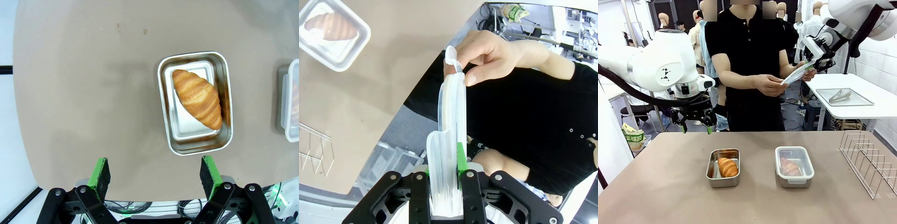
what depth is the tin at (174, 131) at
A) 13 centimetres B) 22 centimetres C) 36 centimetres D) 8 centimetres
C
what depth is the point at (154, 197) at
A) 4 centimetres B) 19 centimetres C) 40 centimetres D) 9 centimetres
C
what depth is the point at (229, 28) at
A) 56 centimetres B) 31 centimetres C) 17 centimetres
B
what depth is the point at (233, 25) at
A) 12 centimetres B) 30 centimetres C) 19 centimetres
B
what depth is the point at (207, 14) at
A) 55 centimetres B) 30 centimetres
B
